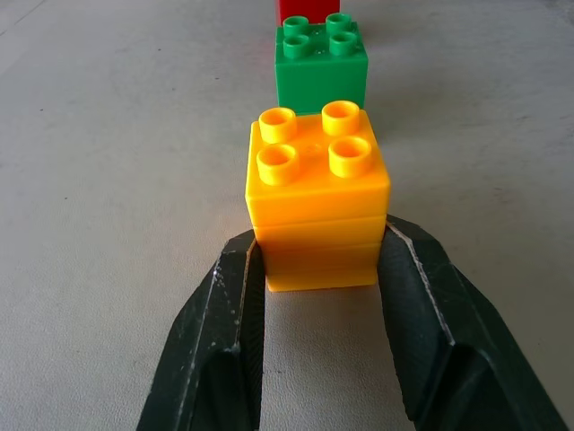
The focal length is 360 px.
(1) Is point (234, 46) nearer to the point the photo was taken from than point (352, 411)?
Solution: No.
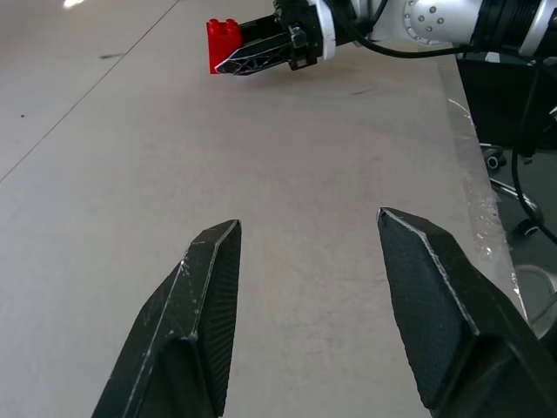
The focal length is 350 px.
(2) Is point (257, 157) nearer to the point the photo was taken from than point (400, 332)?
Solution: No.
